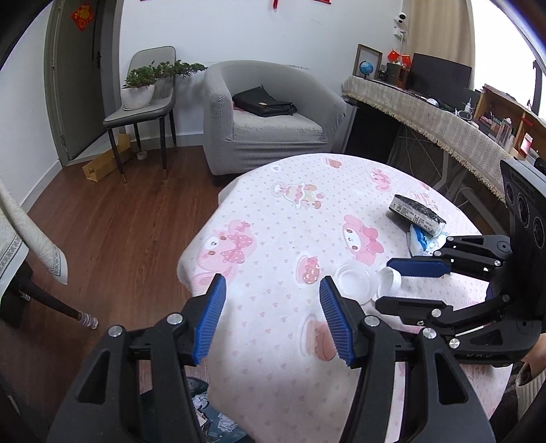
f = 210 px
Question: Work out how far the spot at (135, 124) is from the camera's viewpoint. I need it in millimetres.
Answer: 1137 mm

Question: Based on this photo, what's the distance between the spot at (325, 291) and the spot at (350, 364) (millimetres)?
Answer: 51 mm

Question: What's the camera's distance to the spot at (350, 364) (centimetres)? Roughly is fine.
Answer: 6 cm

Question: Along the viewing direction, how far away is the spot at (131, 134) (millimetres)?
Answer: 1241 mm

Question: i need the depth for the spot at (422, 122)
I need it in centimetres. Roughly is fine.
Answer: 76 cm

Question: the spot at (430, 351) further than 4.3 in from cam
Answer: No

